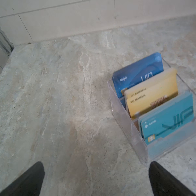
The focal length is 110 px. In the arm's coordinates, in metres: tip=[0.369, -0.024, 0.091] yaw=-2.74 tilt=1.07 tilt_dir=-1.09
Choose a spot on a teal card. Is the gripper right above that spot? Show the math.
Teal card: pixel (168, 117)
Spot straight below the gripper: (102, 175)
Offset right in the image ~ 0.100 m
Offset up in the image ~ 0.061 m
Image right, in the arm's axes = (cos(yaw), sin(yaw)) = (cos(-2.74), sin(-2.74)) = (-0.920, -0.391)
Image up, in the arm's axes = (-sin(yaw), cos(yaw)) = (0.391, -0.920)
Move = offset right * image right + offset up * image up = 0.100 * (-0.920, -0.391) + 0.061 * (0.391, -0.920) = (-0.068, -0.095) m
Goal = tip + move = (0.369, -0.024) + (-0.068, -0.095) = (0.301, -0.119) m
Length of the move = sqrt((-0.068)**2 + (-0.095)**2) = 0.117 m
Lined up (within 0.02 m)? 0.117 >= 0.02, so no
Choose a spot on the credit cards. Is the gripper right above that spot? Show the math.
Credit cards: pixel (150, 95)
Spot straight below the gripper: (102, 175)
Offset right in the image ~ 0.080 m
Offset up in the image ~ 0.090 m
Image right, in the arm's axes = (cos(yaw), sin(yaw)) = (cos(-2.74), sin(-2.74)) = (-0.920, -0.391)
Image up, in the arm's axes = (-sin(yaw), cos(yaw)) = (0.391, -0.920)
Move = offset right * image right + offset up * image up = 0.080 * (-0.920, -0.391) + 0.090 * (0.391, -0.920) = (-0.038, -0.114) m
Goal = tip + move = (0.369, -0.024) + (-0.038, -0.114) = (0.331, -0.138) m
Length of the move = sqrt((-0.038)**2 + (-0.114)**2) = 0.120 m
Lined up (within 0.02 m)? 0.120 >= 0.02, so no
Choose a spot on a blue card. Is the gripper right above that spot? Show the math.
Blue card: pixel (140, 74)
Spot straight below the gripper: (102, 175)
Offset right in the image ~ 0.070 m
Offset up in the image ~ 0.121 m
Image right, in the arm's axes = (cos(yaw), sin(yaw)) = (cos(-2.74), sin(-2.74)) = (-0.920, -0.391)
Image up, in the arm's axes = (-sin(yaw), cos(yaw)) = (0.391, -0.920)
Move = offset right * image right + offset up * image up = 0.070 * (-0.920, -0.391) + 0.121 * (0.391, -0.920) = (-0.017, -0.139) m
Goal = tip + move = (0.369, -0.024) + (-0.017, -0.139) = (0.352, -0.163) m
Length of the move = sqrt((-0.017)**2 + (-0.139)**2) = 0.140 m
Lined up (within 0.02 m)? 0.140 >= 0.02, so no
